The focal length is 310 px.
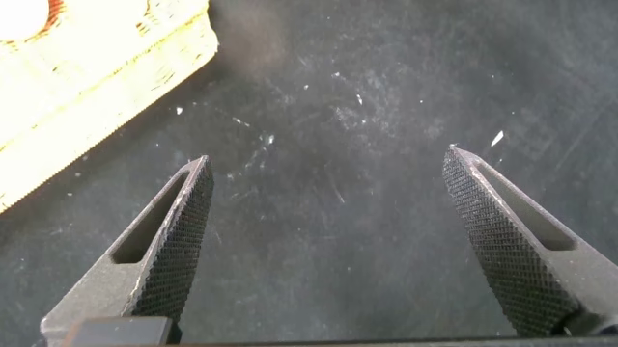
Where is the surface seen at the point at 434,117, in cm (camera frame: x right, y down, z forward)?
(13.6, -5.8, 32.3)

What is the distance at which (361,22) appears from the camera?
352 mm

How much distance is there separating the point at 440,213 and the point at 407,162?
57 mm

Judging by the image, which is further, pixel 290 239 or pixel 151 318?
pixel 290 239

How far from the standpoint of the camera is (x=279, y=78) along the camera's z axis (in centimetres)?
31.9

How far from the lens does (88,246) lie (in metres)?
0.25

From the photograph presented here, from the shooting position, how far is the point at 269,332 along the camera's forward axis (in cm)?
24.7

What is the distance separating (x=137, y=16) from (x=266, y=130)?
17.8cm

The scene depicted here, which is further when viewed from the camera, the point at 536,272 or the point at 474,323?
the point at 474,323

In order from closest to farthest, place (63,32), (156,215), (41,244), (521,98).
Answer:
(156,215)
(41,244)
(63,32)
(521,98)

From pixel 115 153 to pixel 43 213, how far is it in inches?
2.87

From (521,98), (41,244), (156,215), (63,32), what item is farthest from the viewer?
(521,98)

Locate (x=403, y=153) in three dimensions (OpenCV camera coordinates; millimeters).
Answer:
(99, -18, 307)

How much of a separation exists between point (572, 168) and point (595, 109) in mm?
85

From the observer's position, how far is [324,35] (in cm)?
34.1

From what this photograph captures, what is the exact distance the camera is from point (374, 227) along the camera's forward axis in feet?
0.92

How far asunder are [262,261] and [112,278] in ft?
0.65

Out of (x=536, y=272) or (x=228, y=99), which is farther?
(x=228, y=99)

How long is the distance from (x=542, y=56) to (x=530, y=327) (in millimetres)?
401

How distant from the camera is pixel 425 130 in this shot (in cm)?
31.7

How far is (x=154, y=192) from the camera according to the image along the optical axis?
0.891 feet

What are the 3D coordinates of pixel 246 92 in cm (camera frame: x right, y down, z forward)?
(-5.6, -8.0, 31.1)

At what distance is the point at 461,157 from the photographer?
4.21 inches
